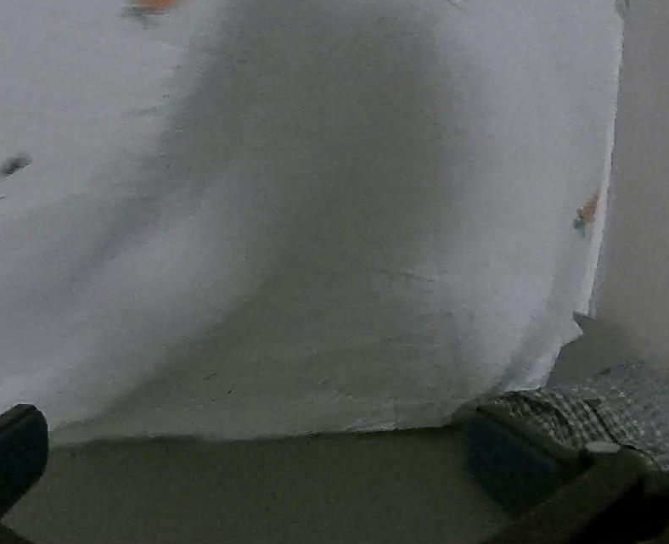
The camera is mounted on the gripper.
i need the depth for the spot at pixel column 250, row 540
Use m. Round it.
From where the picture was taken, the spot at pixel column 250, row 540 is about 0.51 meters away.

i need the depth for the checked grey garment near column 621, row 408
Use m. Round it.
From where the picture was taken, the checked grey garment near column 621, row 408 is about 0.64 meters away.

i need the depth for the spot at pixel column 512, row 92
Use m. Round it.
From where the picture was taken, the spot at pixel column 512, row 92 is about 0.64 meters away.

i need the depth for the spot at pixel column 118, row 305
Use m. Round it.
From where the picture was taken, the spot at pixel column 118, row 305 is about 0.59 meters away.

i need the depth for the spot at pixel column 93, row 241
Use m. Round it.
From where the picture was taken, the spot at pixel column 93, row 241 is about 0.56 meters away.

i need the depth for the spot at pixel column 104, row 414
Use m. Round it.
From where the picture was taken, the spot at pixel column 104, row 414 is about 0.62 meters away.

